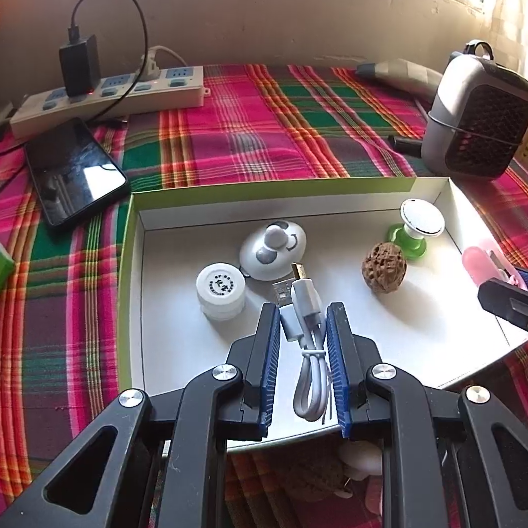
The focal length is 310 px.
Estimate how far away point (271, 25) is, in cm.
40.8
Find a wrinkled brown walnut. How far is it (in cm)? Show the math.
Location: (385, 267)
Edges: (363, 276), (406, 260)
Span in pixels = sqrt((406 - 363)**2 + (276 - 260)**2) = 46 px
Actual span ~ 2.8 cm
Distance from the camera = focal length * actual span / span in pixels = 310 * 2.8 / 46 = 18.9 cm
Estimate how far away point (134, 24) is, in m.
0.328
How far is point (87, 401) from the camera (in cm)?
11.6
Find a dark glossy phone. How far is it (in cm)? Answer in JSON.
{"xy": [75, 172], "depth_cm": 20.6}
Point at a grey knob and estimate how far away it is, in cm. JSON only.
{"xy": [272, 249], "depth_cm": 17.6}
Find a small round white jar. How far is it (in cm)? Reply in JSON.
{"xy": [221, 292], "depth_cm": 15.5}
